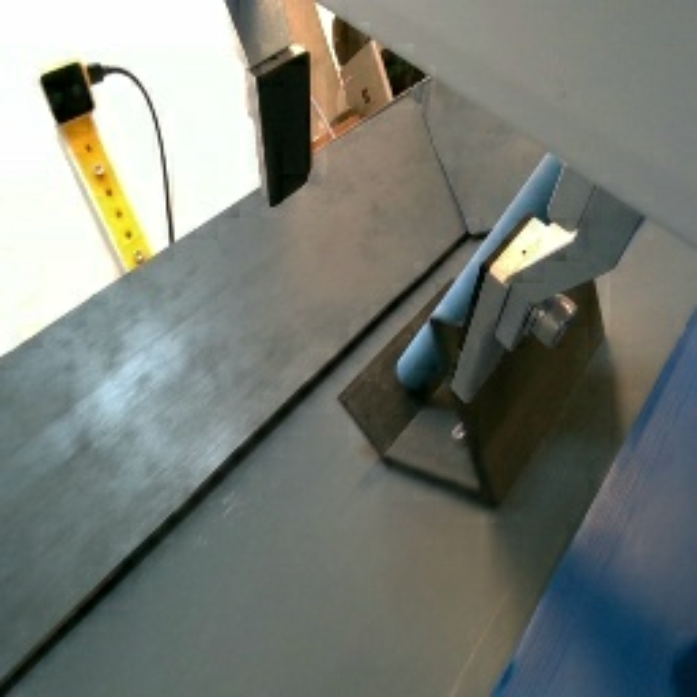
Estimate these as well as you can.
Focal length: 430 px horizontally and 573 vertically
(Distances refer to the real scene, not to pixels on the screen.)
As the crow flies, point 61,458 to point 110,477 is 4 cm.
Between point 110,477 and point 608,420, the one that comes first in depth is point 608,420.
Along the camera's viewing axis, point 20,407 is 36 cm out.
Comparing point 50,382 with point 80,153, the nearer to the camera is point 50,382.
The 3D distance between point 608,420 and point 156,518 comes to 31 cm.
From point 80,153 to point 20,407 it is 22 cm.
